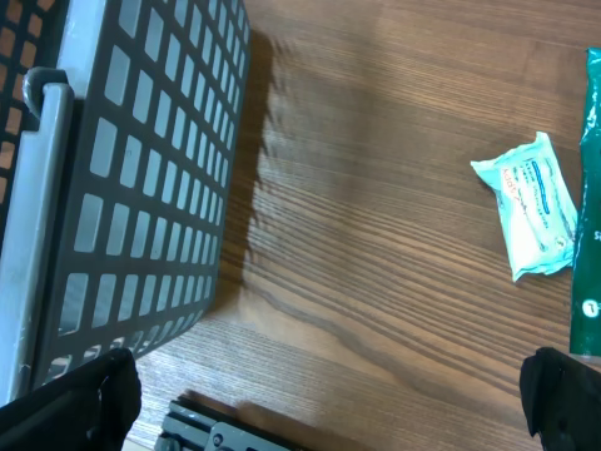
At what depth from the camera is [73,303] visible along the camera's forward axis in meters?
0.190

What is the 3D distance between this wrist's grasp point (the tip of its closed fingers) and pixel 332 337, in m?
0.313

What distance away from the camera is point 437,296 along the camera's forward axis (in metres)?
0.382

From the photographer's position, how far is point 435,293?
383 mm

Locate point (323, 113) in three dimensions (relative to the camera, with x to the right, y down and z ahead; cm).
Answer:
(2.6, -11.9, 43.3)

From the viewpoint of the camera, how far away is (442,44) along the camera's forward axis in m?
0.418

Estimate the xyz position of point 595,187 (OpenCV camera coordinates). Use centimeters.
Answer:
(26.6, -3.5, 34.2)

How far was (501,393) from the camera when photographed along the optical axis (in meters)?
0.357

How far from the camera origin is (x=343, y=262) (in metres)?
0.405

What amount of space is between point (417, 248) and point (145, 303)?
24.9cm

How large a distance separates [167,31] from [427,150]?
0.266 meters

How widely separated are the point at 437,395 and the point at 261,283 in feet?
0.661

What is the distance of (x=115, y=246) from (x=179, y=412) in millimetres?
249

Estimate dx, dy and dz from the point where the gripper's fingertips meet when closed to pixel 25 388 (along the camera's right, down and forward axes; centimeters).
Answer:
(-10.8, 2.6, 6.3)

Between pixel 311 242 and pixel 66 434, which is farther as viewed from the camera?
pixel 311 242

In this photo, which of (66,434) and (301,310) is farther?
(301,310)

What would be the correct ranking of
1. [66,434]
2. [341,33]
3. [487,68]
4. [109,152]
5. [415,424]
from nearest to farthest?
[66,434] < [109,152] < [415,424] < [487,68] < [341,33]

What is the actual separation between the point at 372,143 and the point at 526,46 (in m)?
0.189

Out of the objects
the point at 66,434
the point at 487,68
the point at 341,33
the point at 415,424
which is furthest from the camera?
the point at 341,33

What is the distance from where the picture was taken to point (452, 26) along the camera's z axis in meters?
0.419

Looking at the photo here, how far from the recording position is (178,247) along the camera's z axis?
0.299 metres

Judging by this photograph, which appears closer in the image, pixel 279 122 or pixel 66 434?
pixel 66 434

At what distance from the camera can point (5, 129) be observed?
447mm

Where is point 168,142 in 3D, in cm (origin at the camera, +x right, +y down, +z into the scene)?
(-8.1, -5.1, 25.9)

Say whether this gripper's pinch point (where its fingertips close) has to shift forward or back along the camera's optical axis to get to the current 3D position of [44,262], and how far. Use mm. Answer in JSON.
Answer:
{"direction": "forward", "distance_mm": 61}

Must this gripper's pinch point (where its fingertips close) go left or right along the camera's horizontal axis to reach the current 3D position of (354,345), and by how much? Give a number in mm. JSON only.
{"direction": "right", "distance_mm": 46}

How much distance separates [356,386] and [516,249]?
196 millimetres
